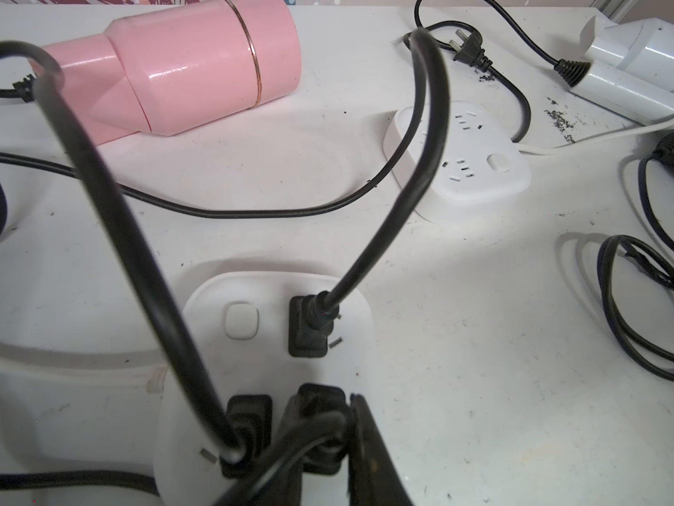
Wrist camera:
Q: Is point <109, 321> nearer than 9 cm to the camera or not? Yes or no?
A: No.
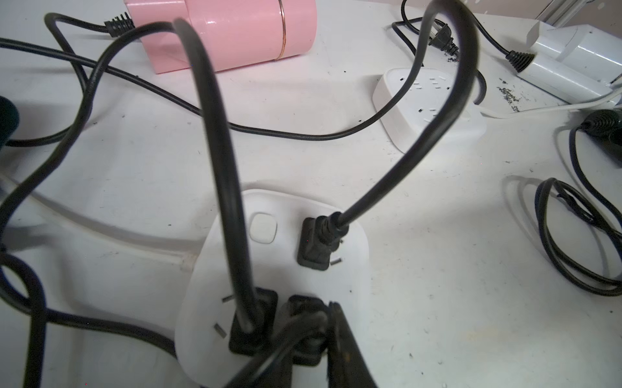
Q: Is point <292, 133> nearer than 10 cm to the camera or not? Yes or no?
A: No.
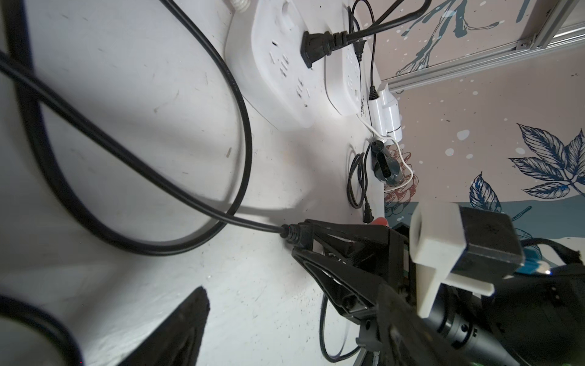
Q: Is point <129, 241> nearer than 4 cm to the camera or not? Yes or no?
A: No.
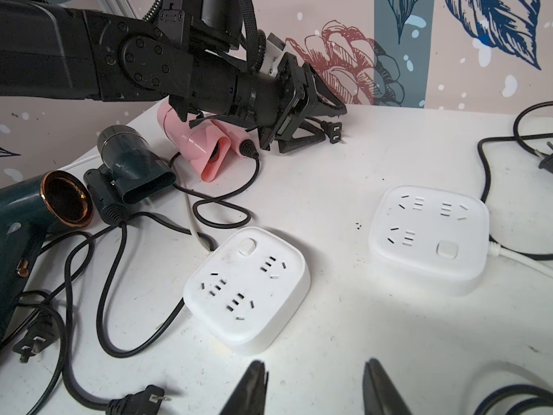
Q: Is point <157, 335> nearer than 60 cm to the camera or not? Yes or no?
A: Yes.
